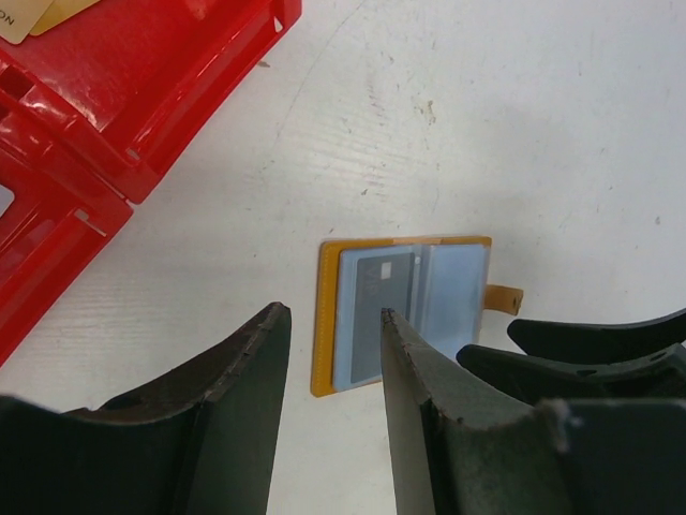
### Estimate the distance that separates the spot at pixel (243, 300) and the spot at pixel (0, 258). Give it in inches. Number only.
4.6

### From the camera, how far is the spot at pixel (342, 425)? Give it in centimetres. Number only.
32.9

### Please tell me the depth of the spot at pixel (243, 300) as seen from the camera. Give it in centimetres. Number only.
26.7

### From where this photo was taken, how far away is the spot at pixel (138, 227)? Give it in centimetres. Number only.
22.8

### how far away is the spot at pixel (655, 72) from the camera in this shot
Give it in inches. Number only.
18.9

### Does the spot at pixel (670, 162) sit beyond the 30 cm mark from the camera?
yes

